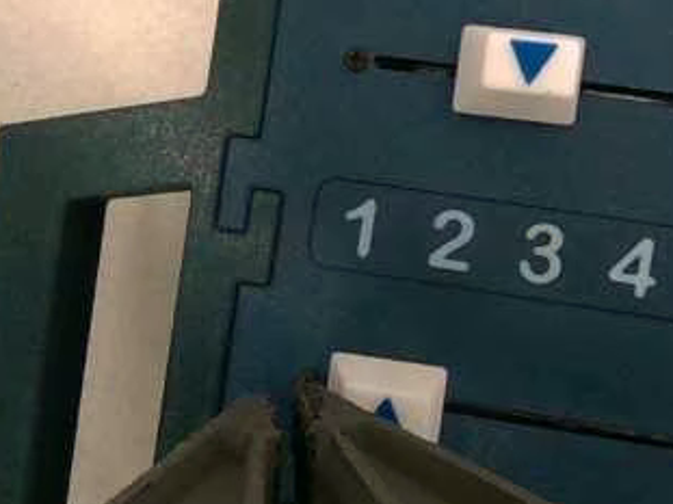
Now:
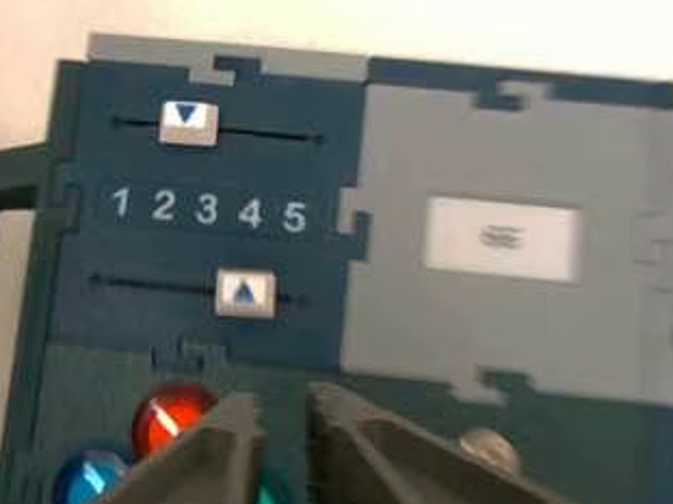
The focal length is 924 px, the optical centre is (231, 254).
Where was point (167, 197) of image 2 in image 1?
[459, 226]
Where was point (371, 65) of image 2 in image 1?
out of view
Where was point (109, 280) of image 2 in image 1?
[333, 385]
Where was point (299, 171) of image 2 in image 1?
out of view
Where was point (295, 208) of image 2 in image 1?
out of view
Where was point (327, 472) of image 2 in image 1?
on the gripper
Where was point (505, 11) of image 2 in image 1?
out of view
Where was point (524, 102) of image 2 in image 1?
out of view
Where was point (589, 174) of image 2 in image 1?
out of view
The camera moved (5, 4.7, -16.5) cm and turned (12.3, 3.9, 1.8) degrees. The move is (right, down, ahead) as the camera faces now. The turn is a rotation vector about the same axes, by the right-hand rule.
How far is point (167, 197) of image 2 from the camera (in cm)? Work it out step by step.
In image 1: (459, 226)
Lens distortion: small
Corrected for the turn = (459, 226) rotated by (-12.3, -3.9, -1.8) degrees = (398, 419)
Parallax in x = 398 - 167 = 231 px
Pixels from centre = 398 - 231 = 167 px
Depth = (focal length * move right - pixels from centre * move ahead) / parallax = (924 * 5 - 167 * (-16.5)) / 231 = (4620 - (-2755.5)) / 231 = 7375.5 / 231 = 31.9 cm
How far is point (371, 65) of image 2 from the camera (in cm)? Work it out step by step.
In image 1: out of view, so can't triangulate
Depth by eye ~ 32.3 cm
